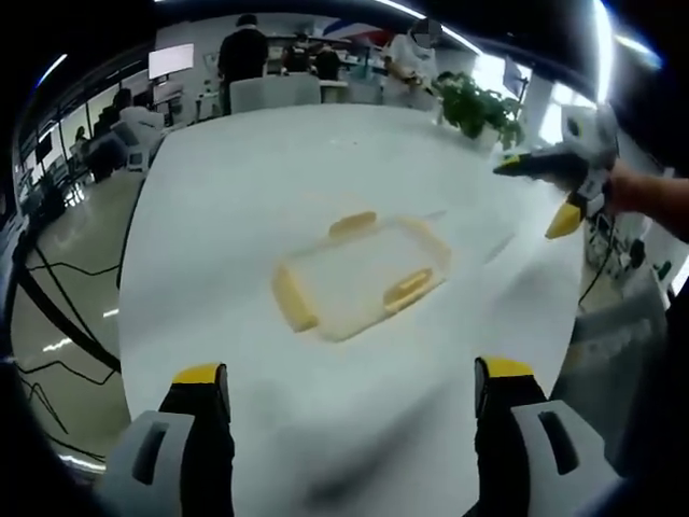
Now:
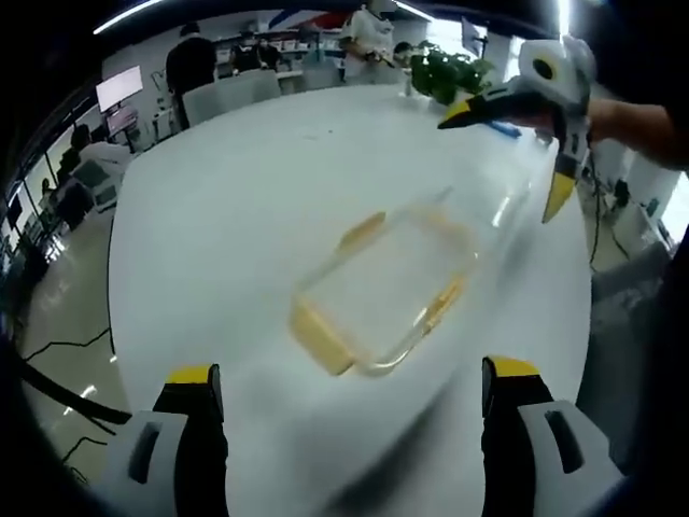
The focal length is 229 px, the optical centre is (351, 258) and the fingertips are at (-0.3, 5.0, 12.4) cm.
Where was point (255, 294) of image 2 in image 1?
[250, 256]
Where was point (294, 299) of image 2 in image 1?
[280, 264]
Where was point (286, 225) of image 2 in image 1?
[293, 211]
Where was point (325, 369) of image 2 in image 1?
[291, 325]
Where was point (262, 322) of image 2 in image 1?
[249, 278]
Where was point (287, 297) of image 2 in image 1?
[275, 262]
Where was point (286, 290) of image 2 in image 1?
[276, 257]
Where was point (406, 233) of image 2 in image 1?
[394, 237]
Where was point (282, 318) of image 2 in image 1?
[267, 277]
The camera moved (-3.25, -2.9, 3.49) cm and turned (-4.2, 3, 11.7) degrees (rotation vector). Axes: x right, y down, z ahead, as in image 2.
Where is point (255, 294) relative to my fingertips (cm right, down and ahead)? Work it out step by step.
Same point in image 1: (250, 256)
Lens distortion: small
With the camera's turn undone = (250, 256) rotated by (4.2, -3, -11.7) degrees = (235, 261)
Disparity in y = 261 - 294 = -33 px
Pixels from centre = 261 - 258 = 3 px
Depth = (focal length × move down - pixels from centre × move ahead) / disparity = (229 × (-2.9) - 3 × 3.49) / (-33) = (-664.1 - 10.47) / (-33) = -674.57 / (-33) = 20.4 cm
Right of the camera ≈ -9.2 cm
Down from the camera ≈ 3.4 cm
From the fingertips = (right, down, depth) - fingertips = (-9.2, 3.4, 20.4) - (-0.3, 5.0, 12.4) = (-8.9, -1.6, 8.0) cm
Between the fingers? no
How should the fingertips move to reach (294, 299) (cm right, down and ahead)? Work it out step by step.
Same point in image 1: (280, 264)
Lens distortion: small
With the camera's turn undone = (280, 264) rotated by (4.2, -3, -11.7) degrees = (268, 263)
Disparity in y = 263 - 299 = -36 px
Pixels from centre = 263 - 258 = 5 px
Depth = (focal length × move down - pixels from centre × move ahead) / disparity = (229 × (-2.9) - 5 × 3.49) / (-36) = (-664.1 - 17.45) / (-36) = -681.55 / (-36) = 18.9 cm
Right of the camera ≈ -4.9 cm
Down from the camera ≈ 3.5 cm
From the fingertips = (right, down, depth) - fingertips = (-4.9, 3.5, 18.9) - (-0.3, 5.0, 12.4) = (-4.6, -1.5, 6.5) cm
Between the fingers? no
